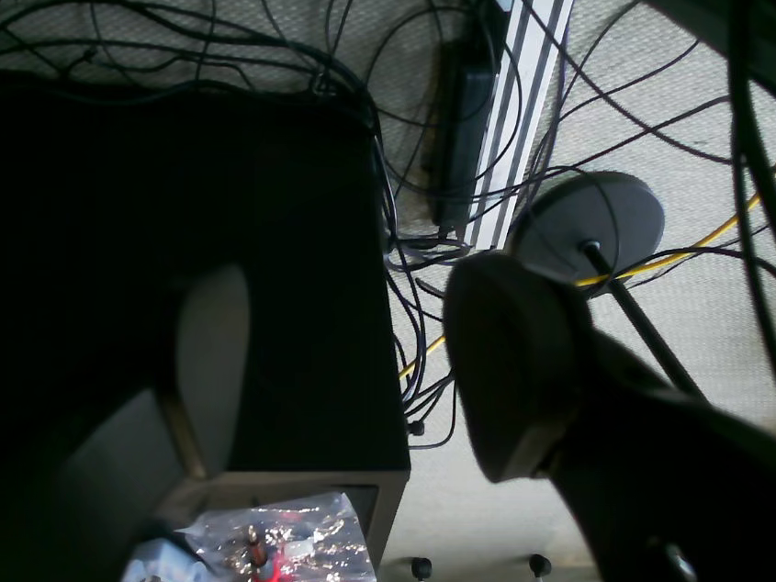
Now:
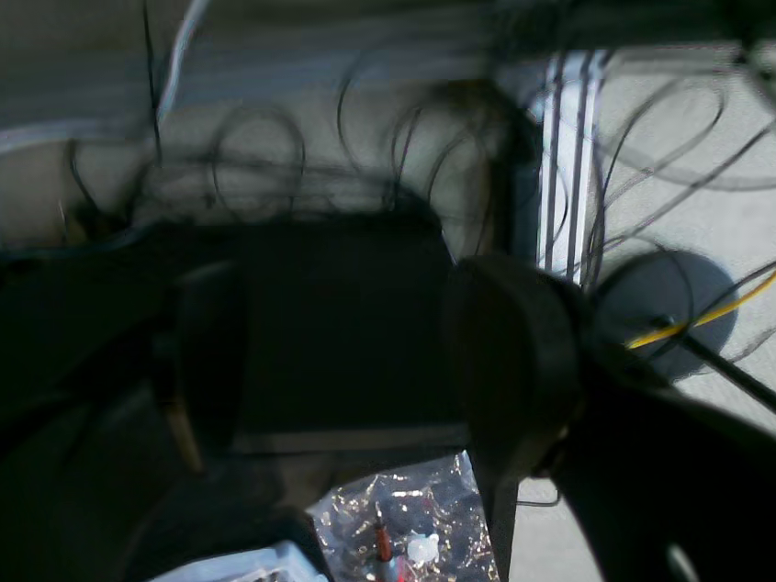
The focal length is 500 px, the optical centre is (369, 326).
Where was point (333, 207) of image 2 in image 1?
[251, 80]
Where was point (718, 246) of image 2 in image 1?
[667, 175]
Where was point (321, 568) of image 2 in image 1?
[198, 559]
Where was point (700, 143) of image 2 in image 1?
[675, 59]
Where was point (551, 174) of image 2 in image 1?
[508, 80]
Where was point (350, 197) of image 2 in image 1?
[272, 69]
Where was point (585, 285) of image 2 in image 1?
[521, 203]
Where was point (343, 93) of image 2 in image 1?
out of view
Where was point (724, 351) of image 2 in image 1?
[635, 275]
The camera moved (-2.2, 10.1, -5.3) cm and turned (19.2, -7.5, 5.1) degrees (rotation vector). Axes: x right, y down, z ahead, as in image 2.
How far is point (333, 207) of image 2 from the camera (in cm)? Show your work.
Match in image 1: (251, 80)
Lens distortion: small
Corrected for the turn = (251, 80) rotated by (-19.2, 7.5, -5.1) degrees = (315, 275)
Parallax in y = 275 - 207 = 68 px
Pixels from centre = 275 - 326 = -51 px
Depth = (focal length × move down - pixels from centre × move ahead) / parallax = (500 × 10.1 - (-51) × (-5.3)) / 68 = (5050 - 270.3) / 68 = 4779.7 / 68 = 70.3 cm
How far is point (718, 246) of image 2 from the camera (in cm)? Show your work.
Match in image 1: (667, 175)
Lens distortion: small
Corrected for the turn = (667, 175) rotated by (-19.2, 7.5, -5.1) degrees = (736, 312)
Parallax in y = 312 - 246 = 66 px
Pixels from centre = 312 - 326 = -14 px
Depth = (focal length × move down - pixels from centre × move ahead) / parallax = (500 × 10.1 - (-14) × (-5.3)) / 66 = (5050 - 74.2) / 66 = 4975.8 / 66 = 75.4 cm
